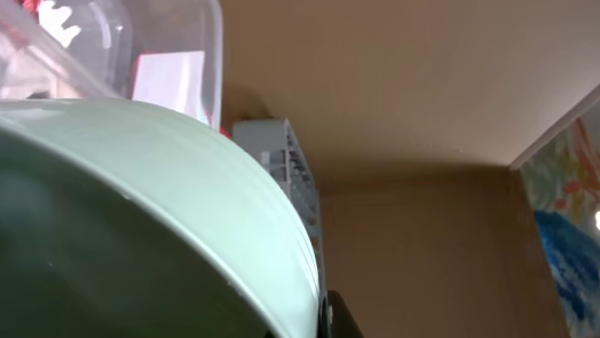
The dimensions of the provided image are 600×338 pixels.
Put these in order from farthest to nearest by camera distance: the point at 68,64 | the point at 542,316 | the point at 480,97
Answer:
the point at 542,316 → the point at 480,97 → the point at 68,64

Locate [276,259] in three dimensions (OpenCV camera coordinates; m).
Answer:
(-0.005, 0.018, 0.075)

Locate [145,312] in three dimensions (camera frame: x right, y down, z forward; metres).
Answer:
(-0.054, 0.050, 0.131)

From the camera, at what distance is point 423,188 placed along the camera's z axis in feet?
3.98

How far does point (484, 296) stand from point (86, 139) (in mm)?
1220

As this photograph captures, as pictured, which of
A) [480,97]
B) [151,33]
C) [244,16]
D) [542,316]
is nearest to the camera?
[151,33]

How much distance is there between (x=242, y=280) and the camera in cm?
6.1

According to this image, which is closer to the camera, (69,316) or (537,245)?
(69,316)

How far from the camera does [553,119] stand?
89.7cm

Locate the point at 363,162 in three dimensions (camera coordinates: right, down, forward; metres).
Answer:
(0.177, -0.019, 1.021)

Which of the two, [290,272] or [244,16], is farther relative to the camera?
[244,16]

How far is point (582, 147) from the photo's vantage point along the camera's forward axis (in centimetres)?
245.3

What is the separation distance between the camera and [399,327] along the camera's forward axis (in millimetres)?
1066

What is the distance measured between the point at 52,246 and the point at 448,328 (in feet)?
3.75

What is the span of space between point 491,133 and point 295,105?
0.54 metres

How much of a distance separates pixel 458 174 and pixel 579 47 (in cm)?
56.9

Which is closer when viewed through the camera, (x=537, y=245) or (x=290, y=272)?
(x=290, y=272)

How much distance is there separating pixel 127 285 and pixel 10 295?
32 millimetres

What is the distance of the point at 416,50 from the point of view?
631mm

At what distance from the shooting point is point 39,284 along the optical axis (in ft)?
0.39

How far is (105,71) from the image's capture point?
33.6cm

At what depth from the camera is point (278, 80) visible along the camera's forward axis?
0.68 metres

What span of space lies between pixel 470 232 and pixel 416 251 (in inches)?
7.17
